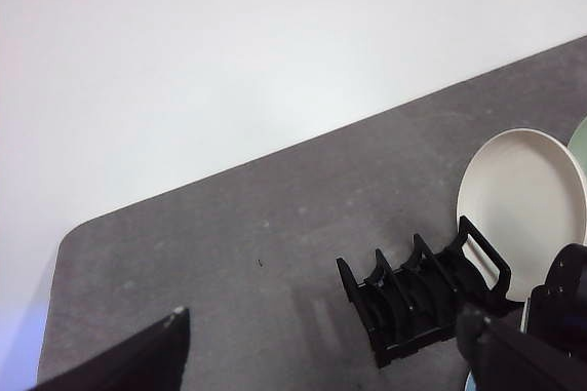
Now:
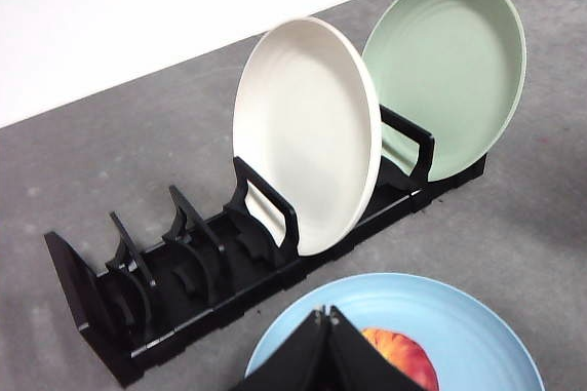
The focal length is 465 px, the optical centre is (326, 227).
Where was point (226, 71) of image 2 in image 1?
[439, 117]
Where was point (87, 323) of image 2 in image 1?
[374, 328]
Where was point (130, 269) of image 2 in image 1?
[379, 285]
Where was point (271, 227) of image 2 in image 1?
[483, 272]
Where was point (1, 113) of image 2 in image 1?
[273, 143]
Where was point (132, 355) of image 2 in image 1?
[387, 348]
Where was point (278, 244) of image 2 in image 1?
[489, 288]
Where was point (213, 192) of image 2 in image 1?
[433, 231]
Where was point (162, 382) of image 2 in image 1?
[404, 370]
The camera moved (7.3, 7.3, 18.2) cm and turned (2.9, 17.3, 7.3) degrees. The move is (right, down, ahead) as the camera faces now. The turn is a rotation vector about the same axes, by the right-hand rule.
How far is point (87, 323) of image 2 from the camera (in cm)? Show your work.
In image 1: (374, 328)
Lens distortion: small
Corrected for the turn = (374, 328) rotated by (-2.9, -17.3, -7.3) degrees = (247, 356)
Disparity in x = 247 - 87 = 160 px
Pixels from centre = 247 - 326 = -79 px
Depth = (focal length × move right - pixels from centre × move ahead) / disparity = (465 × 7.3 - (-79) × 18.2) / 160 = (3394.5 - (-1437.8)) / 160 = 4832.3 / 160 = 30.2 cm
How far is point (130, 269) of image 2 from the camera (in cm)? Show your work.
In image 1: (379, 285)
Lens distortion: small
Corrected for the turn = (379, 285) rotated by (-2.9, -17.3, -7.3) degrees = (246, 312)
Disparity in x = 246 - 130 = 116 px
Pixels from centre = 246 - 326 = -80 px
Depth = (focal length × move right - pixels from centre × move ahead) / disparity = (465 × 7.3 - (-80) × 18.2) / 116 = (3394.5 - (-1456)) / 116 = 4850.5 / 116 = 41.8 cm
